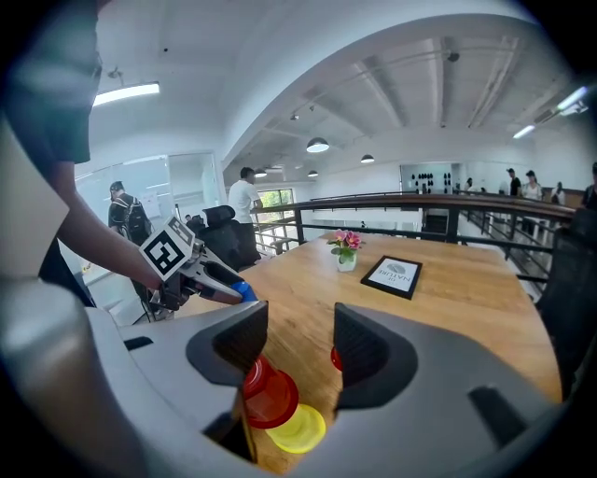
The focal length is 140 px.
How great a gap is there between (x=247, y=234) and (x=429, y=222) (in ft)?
16.792

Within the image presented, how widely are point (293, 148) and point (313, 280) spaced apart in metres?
5.684

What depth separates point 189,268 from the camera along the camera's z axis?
0.199 metres

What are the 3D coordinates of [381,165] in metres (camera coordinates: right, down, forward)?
(3.045, -2.665, 4.615)

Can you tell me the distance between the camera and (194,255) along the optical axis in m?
0.218

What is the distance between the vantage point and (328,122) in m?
3.493

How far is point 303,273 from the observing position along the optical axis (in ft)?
1.697

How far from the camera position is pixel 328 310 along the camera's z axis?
32.4cm

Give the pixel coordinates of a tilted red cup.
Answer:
[270,399]

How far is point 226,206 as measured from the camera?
124.3 centimetres

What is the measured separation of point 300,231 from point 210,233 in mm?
872

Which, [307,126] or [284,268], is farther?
[307,126]

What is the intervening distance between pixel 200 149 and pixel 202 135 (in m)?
0.318

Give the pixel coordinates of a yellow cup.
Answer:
(301, 428)

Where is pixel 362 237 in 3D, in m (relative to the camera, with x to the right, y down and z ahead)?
(0.368, 0.010, 0.802)

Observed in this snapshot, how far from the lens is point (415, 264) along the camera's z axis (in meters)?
0.414

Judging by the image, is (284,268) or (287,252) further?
(287,252)

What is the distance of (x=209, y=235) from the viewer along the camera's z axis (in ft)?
3.432
